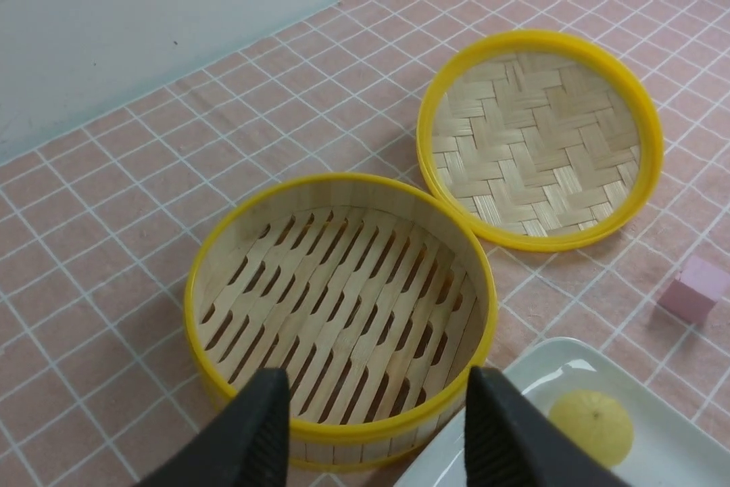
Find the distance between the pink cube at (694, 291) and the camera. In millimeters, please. 484mm
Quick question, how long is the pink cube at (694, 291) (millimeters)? 49mm
